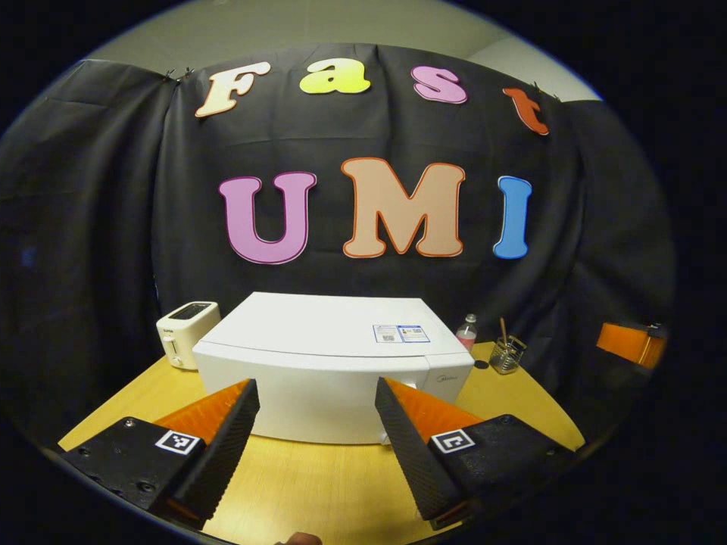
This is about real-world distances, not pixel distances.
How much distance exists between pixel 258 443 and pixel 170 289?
0.69 meters

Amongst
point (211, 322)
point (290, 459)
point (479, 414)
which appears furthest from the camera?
point (211, 322)

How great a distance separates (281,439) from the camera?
12.23 inches

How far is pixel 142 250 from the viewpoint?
1.895 ft

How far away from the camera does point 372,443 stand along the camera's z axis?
0.31m

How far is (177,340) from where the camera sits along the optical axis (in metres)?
0.44

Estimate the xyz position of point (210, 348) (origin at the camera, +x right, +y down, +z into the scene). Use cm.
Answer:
(-19.5, 11.5, 25.6)

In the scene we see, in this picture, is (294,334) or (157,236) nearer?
(294,334)

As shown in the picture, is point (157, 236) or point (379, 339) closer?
point (379, 339)

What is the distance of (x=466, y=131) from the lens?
63.9 cm

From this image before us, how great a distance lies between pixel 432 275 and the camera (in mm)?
709

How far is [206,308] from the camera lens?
1.828 feet

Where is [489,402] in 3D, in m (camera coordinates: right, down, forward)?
(0.320, 0.336, 0.440)

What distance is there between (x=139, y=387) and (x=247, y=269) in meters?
0.53

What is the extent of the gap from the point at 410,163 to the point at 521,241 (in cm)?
46.7

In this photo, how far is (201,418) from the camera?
7.7 cm

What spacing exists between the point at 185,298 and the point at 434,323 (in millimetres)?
815
